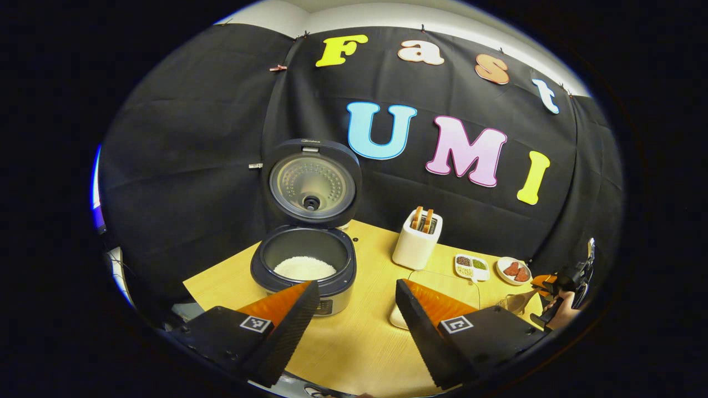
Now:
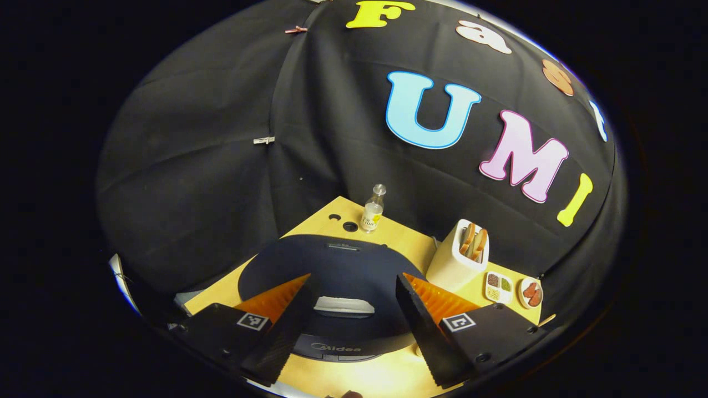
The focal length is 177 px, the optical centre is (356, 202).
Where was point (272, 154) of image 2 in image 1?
[263, 177]
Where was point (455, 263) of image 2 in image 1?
[409, 236]
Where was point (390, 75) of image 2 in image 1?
[349, 106]
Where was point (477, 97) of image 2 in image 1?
[413, 112]
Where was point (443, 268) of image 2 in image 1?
[402, 245]
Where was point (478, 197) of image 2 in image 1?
[432, 193]
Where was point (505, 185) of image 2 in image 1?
[453, 177]
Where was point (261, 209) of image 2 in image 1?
[254, 225]
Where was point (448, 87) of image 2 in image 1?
[391, 108]
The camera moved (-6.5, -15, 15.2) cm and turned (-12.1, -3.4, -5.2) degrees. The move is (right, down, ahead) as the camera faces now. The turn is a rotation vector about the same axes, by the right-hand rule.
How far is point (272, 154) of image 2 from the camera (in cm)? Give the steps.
Match in image 1: (263, 177)
Lens distortion: too large to triangulate
Estimated depth ≈ 77.7 cm
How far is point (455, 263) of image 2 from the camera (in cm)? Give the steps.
Match in image 1: (409, 236)
Lens distortion: too large to triangulate
Estimated depth ≈ 37.2 cm
